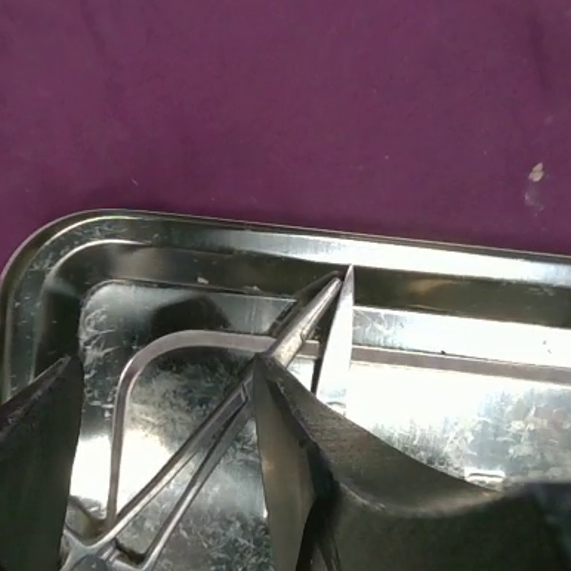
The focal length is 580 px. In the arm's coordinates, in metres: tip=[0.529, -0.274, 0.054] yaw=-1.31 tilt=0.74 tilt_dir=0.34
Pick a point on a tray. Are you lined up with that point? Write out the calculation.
Tray: at (509, 367)
Where the gripper would land if lowered vertically: (179, 341)
Offset right in the image ≈ 0.098 m
Offset up in the image ≈ -0.006 m
Image right, in the arm's axes = (cos(yaw), sin(yaw)) = (cos(-1.31), sin(-1.31)) = (0.258, -0.966)
Image up, in the arm's axes = (-sin(yaw), cos(yaw)) = (0.966, 0.258)
Move = offset right × image right + offset up × image up = 0.098 × (0.258, -0.966) + (-0.006) × (0.966, 0.258) = (0.019, -0.096) m
Target = tip + move = (0.529, -0.274) + (0.019, -0.096) = (0.548, -0.370) m
Distance to move = √(0.019² + (-0.096)²) = 0.098 m
Lined up (within 0.02 m)? 0.098 ≥ 0.02, so no
